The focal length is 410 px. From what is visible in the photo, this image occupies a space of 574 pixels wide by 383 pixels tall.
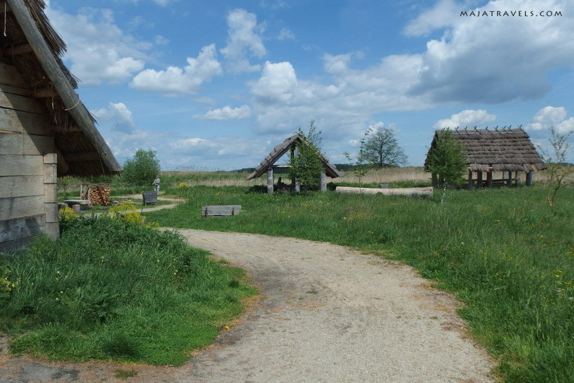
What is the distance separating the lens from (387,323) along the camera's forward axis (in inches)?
215

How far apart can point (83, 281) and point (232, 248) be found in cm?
519

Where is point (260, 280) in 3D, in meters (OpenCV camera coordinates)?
(-0.49, 1.64, 7.62)

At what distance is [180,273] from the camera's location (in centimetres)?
702

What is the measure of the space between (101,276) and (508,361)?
5.02 meters

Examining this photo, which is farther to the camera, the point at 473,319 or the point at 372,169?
the point at 372,169

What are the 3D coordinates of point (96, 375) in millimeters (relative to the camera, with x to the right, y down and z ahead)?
(-1769, 1709, 3816)

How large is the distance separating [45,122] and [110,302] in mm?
3584

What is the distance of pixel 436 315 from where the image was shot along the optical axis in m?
5.74

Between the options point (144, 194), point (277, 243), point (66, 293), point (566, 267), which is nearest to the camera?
point (66, 293)

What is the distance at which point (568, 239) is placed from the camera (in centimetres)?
1022

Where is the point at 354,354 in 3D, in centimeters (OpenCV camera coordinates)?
(74, 180, 453)

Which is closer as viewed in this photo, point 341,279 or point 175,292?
point 175,292

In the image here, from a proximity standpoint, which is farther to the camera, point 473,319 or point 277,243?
point 277,243

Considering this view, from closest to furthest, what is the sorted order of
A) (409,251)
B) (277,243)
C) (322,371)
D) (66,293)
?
(322,371), (66,293), (409,251), (277,243)

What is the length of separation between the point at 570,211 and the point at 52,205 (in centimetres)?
1574

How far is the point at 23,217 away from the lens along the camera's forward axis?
247 inches

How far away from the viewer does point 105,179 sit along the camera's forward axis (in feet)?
104

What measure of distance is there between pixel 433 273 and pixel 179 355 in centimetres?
502

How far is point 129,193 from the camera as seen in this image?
1226 inches

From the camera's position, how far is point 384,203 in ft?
51.5

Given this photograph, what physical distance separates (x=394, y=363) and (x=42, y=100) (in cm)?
672

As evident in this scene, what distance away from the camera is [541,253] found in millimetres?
8359
